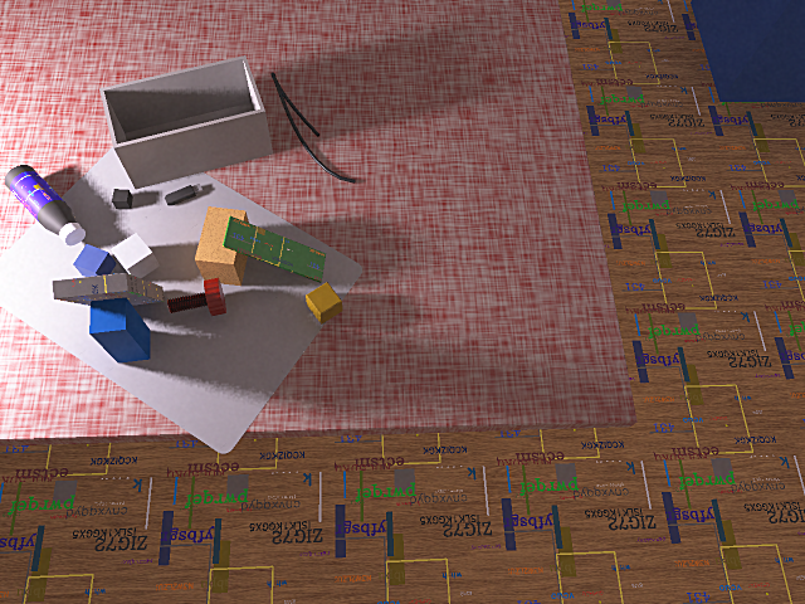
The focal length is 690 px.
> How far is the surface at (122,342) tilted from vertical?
about 0 degrees
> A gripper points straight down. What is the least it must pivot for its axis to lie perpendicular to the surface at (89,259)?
about 0 degrees
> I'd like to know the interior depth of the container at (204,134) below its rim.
about 92 millimetres
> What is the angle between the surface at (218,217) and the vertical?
about 90 degrees
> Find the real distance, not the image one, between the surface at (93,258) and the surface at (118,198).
about 104 millimetres
